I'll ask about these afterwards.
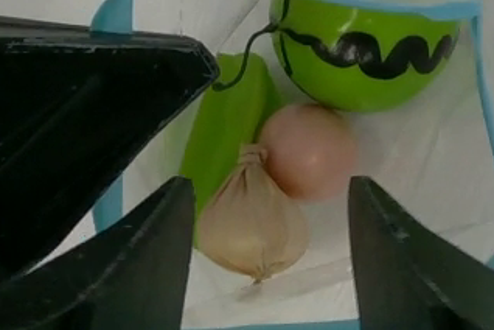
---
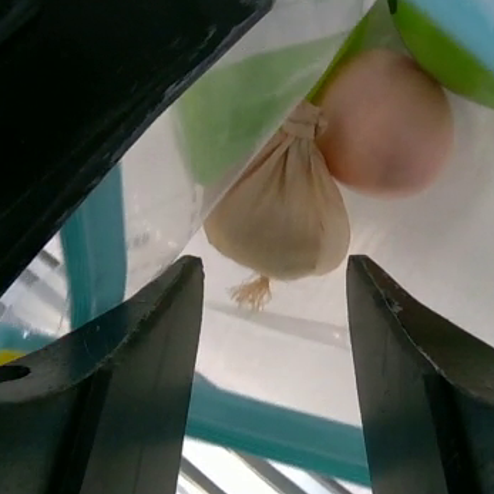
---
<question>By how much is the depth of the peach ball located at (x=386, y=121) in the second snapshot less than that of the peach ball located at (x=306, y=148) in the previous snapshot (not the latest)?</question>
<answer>7.0 centimetres</answer>
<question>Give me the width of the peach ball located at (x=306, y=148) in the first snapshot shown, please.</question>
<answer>4.1 centimetres</answer>
